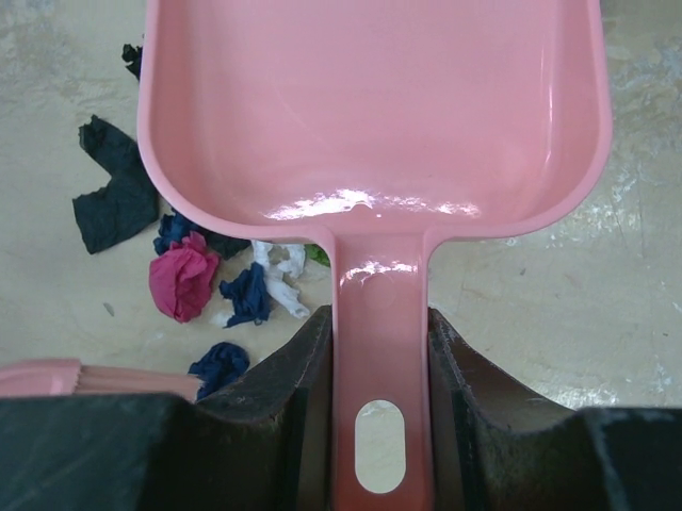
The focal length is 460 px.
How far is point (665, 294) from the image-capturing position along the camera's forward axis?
0.30 metres

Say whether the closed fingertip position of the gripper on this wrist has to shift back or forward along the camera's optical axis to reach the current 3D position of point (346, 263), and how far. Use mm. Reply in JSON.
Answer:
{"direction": "back", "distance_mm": 24}

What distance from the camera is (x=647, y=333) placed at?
12.07 inches

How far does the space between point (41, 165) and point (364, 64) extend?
1.331ft

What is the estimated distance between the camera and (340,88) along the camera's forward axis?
0.16m

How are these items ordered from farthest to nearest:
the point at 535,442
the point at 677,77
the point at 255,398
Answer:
the point at 677,77, the point at 255,398, the point at 535,442

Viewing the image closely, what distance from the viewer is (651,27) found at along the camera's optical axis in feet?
1.01

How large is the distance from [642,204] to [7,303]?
547 mm

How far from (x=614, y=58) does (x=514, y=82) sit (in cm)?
23.4

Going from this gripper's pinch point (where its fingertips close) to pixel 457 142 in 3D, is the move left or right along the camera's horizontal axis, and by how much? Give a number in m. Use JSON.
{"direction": "right", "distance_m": 0.026}

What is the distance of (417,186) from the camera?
0.15 m

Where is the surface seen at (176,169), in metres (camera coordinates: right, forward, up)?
(-0.048, 0.140, 0.025)

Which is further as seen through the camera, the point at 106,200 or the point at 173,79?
the point at 106,200

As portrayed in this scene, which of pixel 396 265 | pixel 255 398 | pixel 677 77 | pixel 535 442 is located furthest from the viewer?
pixel 677 77

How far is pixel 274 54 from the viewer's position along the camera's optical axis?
158 mm

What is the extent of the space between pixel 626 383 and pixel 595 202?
0.13 meters

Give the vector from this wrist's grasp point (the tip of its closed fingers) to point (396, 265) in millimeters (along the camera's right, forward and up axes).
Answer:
(2, -25, 26)

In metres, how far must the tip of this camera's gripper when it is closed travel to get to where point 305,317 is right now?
0.23

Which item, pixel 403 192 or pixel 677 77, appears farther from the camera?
pixel 677 77

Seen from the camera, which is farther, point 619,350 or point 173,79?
point 619,350

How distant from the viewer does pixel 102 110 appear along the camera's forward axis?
1.412 ft

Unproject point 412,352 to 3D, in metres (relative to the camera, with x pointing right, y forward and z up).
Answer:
(0.019, 0.120, -0.026)

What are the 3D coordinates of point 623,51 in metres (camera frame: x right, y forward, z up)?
(0.203, 0.314, 0.147)

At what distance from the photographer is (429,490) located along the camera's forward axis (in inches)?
4.50

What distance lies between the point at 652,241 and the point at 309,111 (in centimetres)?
27.8

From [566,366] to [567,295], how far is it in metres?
0.05

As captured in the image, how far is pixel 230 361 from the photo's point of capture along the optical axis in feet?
1.27
